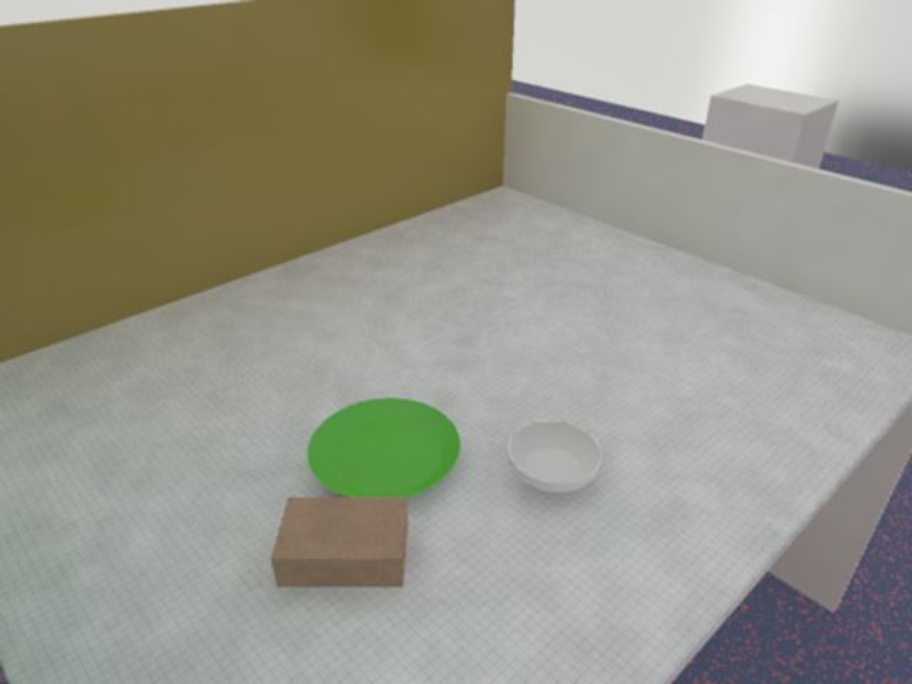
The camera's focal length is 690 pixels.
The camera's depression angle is 33°.
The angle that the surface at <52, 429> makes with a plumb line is 90°.
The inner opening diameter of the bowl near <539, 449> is 13 cm.
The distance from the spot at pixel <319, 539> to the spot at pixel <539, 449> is 36 cm.
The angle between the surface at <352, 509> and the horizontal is 0°.
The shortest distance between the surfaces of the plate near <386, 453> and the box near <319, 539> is 2 cm.
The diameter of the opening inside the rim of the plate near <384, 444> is 22 cm.
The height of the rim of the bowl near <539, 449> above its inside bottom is 3 cm.
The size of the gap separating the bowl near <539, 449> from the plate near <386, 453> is 7 cm.
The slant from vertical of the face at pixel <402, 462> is 90°.
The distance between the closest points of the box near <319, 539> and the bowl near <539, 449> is 16 cm.
